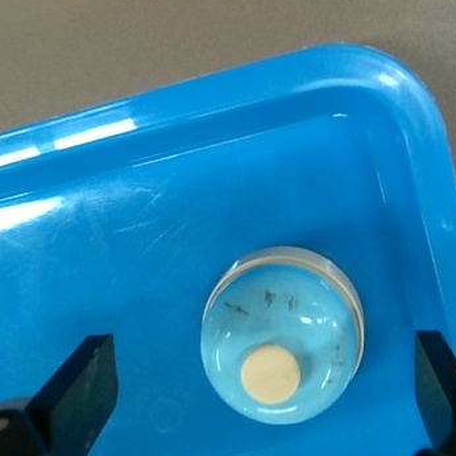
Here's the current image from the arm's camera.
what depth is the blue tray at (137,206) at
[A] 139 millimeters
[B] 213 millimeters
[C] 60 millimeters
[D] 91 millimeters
B
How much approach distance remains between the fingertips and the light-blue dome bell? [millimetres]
9 millimeters
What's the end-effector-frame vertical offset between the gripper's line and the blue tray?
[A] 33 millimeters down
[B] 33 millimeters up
B
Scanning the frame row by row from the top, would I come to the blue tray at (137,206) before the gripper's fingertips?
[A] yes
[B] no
A
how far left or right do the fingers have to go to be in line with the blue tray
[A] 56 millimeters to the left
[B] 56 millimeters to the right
A
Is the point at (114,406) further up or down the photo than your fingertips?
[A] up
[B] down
B
